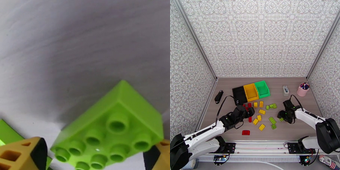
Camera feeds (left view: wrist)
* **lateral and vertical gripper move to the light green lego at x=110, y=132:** 0.003 meters right, 0.033 meters up
